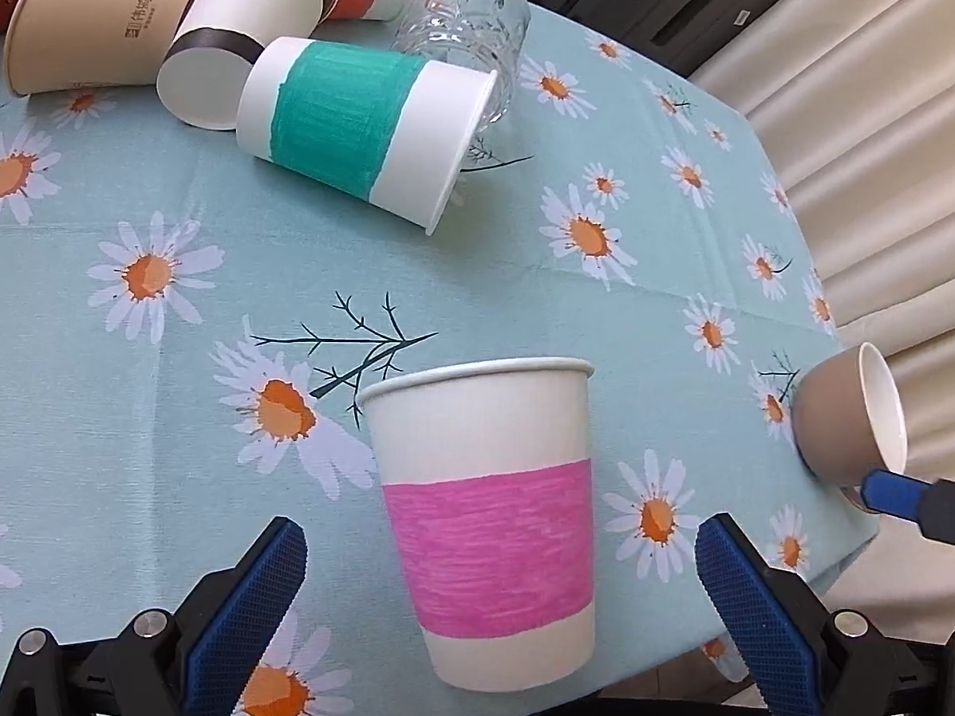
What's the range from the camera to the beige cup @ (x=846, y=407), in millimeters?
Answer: 268 mm
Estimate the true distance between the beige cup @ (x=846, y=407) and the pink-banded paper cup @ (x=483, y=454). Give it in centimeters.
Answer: 27.3 cm
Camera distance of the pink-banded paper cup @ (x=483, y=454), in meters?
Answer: 0.119 m
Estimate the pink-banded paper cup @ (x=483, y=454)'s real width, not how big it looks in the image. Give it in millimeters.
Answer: 56 mm
